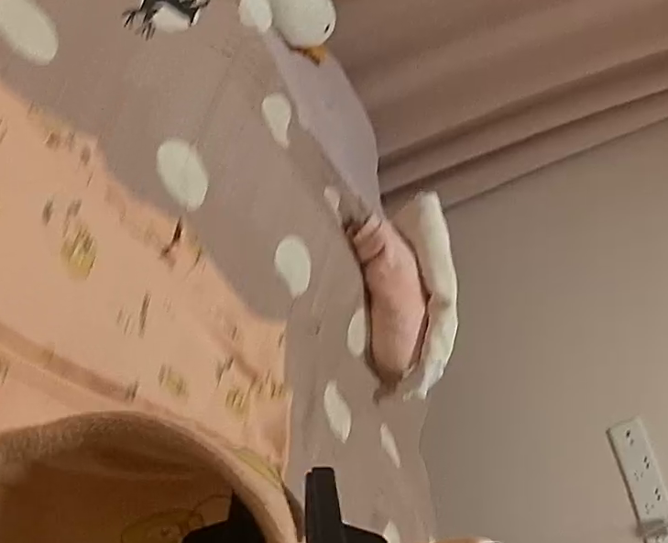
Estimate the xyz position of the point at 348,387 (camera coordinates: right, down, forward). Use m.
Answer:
(0.019, 0.148, 0.711)

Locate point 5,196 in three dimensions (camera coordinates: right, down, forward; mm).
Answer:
(-166, -43, 251)

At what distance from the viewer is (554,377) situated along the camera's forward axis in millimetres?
1332

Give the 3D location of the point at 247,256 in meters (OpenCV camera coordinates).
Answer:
(-0.085, -0.016, 0.554)

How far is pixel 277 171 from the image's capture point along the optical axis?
62.0 cm

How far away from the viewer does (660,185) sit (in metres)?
1.51

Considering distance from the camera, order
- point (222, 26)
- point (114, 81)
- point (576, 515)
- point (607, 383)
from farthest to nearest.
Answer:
point (607, 383)
point (576, 515)
point (222, 26)
point (114, 81)

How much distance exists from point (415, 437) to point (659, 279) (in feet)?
2.90

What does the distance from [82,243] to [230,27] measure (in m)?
0.35

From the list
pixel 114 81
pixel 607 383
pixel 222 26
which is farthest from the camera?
pixel 607 383

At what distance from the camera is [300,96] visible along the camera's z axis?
0.91 metres

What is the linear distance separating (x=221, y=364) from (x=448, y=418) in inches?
42.15

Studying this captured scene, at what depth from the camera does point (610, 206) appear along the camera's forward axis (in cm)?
154.5

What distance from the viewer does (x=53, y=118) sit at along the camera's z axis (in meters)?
0.33

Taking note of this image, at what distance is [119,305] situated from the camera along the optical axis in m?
0.33

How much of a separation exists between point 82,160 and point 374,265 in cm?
47.6

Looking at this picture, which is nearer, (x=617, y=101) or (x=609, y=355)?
(x=609, y=355)

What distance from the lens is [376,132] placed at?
5.103 feet

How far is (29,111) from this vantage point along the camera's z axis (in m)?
0.30

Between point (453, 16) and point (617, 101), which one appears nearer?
point (453, 16)

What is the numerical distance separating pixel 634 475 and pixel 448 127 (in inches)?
41.49

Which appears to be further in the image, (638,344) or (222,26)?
(638,344)

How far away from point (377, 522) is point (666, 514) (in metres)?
0.86
